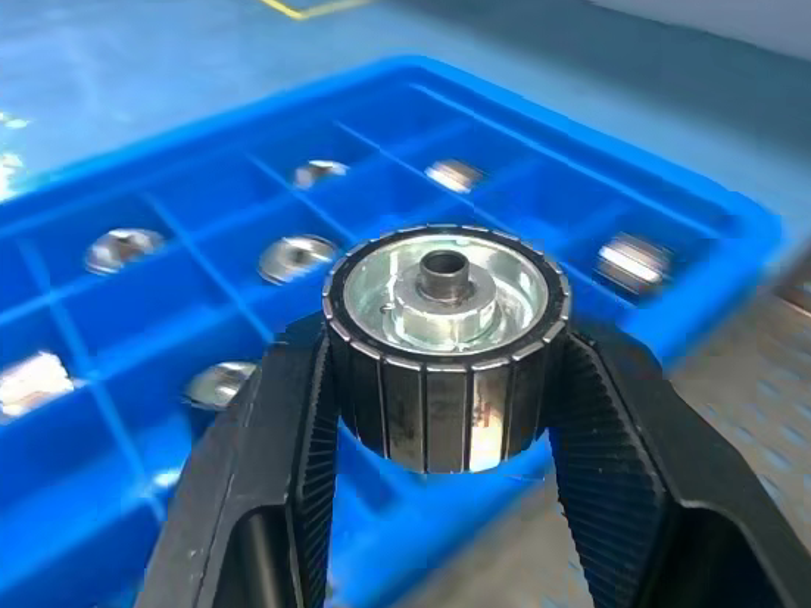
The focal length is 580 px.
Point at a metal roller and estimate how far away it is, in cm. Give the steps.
Pixel: (446, 314)
Edges: (331, 348), (560, 348)
Apparent size = 560 - 331 = 229 px
Actual size ~ 3.1 cm
Depth = focal length * actual size / apparent size = 580 * 3.1 / 229 = 7.9 cm
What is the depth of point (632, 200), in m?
0.256
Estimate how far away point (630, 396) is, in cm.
6.9
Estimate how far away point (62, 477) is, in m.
0.205
